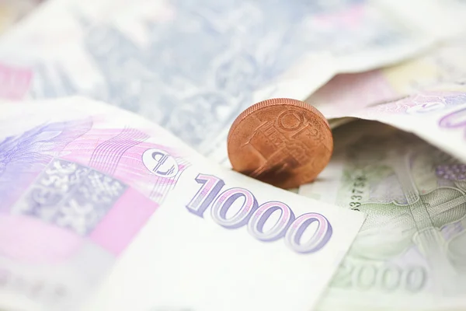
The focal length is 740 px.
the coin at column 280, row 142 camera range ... 0.17m
